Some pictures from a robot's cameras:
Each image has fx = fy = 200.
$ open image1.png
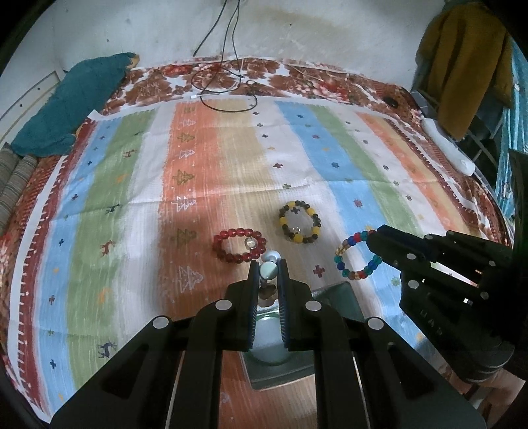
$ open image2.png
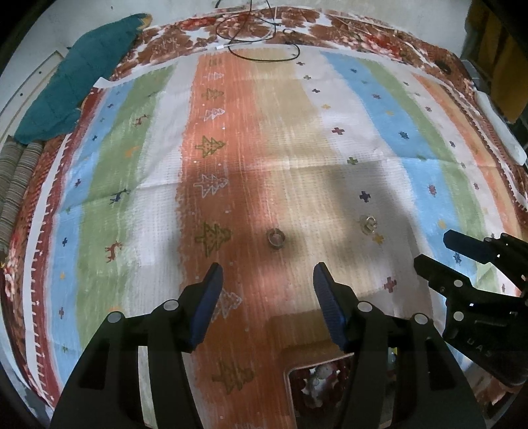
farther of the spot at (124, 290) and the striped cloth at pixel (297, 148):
the striped cloth at pixel (297, 148)
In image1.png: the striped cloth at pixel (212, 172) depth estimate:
37.5 cm
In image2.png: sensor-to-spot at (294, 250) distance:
21.1 cm
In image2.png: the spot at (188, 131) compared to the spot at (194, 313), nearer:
the spot at (194, 313)
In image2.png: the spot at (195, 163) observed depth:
24.9 cm
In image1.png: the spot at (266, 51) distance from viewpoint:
72.6 cm
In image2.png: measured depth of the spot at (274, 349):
17.0 cm
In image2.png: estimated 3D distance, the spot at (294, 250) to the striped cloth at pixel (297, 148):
13.9 cm
